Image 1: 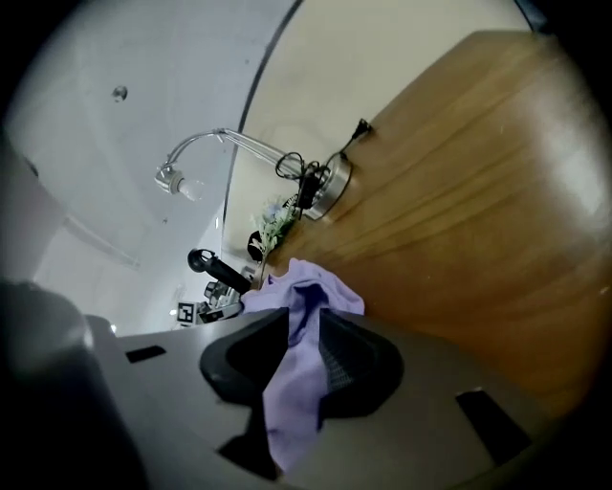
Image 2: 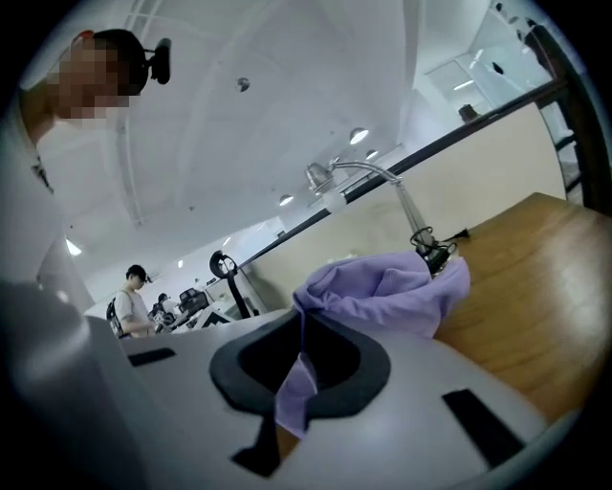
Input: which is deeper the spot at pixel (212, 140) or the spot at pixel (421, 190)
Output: The spot at pixel (212, 140)
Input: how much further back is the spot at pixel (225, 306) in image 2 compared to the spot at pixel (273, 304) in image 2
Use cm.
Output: 20.1 centimeters
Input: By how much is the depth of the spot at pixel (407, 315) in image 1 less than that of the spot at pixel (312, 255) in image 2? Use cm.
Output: 57.3 centimeters
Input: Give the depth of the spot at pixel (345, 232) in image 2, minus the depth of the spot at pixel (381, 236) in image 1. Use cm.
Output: 40.0 centimeters
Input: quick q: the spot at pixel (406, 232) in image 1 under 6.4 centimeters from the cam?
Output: No
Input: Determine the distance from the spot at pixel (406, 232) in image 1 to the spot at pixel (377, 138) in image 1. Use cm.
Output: 19.3 centimeters
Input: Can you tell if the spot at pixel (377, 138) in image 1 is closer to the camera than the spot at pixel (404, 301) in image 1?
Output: No
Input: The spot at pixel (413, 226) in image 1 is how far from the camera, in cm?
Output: 10.2 centimeters
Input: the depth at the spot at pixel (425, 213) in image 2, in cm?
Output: 36.5 centimeters
